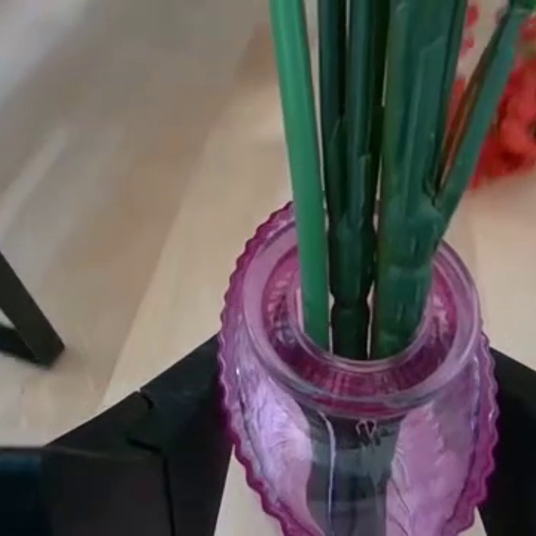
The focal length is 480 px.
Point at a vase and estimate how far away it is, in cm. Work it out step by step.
Position in the image: (364, 436)
Edges: (219, 370), (492, 370)
Apparent size = 492 − 219 = 273 px
Actual size ≈ 4.3 cm
Depth = focal length × actual size ÷ apparent size = 480 × 4.3 ÷ 273 = 7.6 cm
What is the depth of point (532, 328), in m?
0.192
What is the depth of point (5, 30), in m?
0.368
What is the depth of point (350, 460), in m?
0.070
